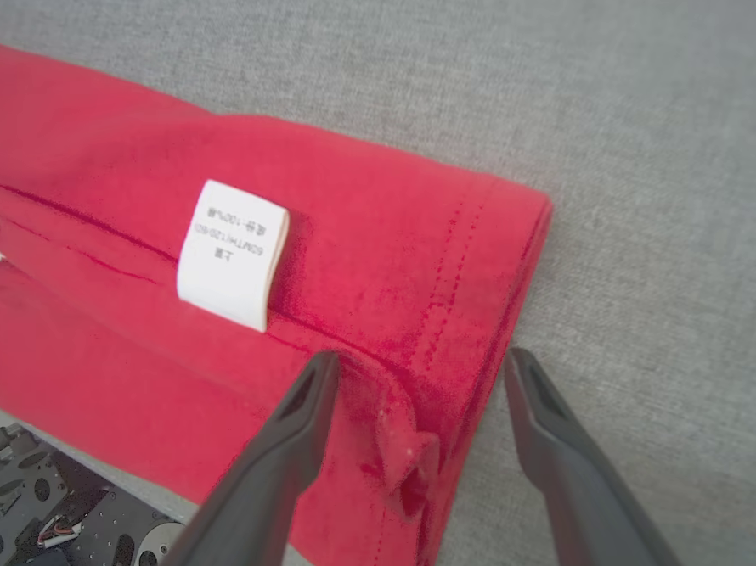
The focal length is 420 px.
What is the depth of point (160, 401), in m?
0.128
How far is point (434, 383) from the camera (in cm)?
10.7
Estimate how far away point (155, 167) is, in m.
0.125
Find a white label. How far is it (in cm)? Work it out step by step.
Position in the image: (234, 253)
Edge pixels: (185, 238), (275, 269)
Span in the image = √((275 − 185)² + (269 − 238)²) = 95 px
True span ≈ 2.4 cm
Distance from the camera = focal length × true span ÷ span in the image = 420 × 2.4 ÷ 95 = 10.6 cm
